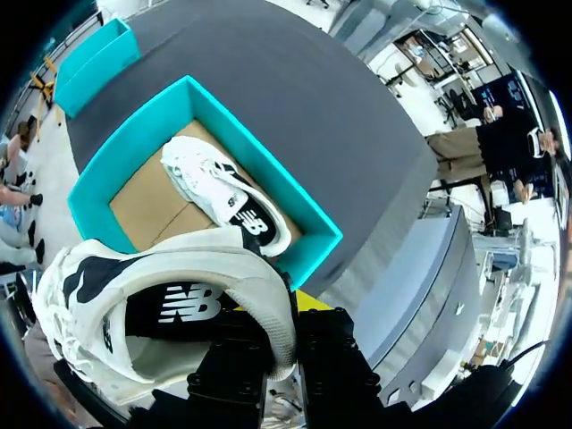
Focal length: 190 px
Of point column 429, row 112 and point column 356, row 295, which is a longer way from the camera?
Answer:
point column 429, row 112
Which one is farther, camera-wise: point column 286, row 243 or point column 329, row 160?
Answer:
point column 329, row 160
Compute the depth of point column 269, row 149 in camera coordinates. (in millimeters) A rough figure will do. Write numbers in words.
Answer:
three hundred ninety-one millimetres
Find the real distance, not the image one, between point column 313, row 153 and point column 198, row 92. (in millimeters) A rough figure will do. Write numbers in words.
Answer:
two hundred eighty-three millimetres
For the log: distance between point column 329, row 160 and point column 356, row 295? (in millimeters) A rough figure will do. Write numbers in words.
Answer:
three hundred forty-eight millimetres
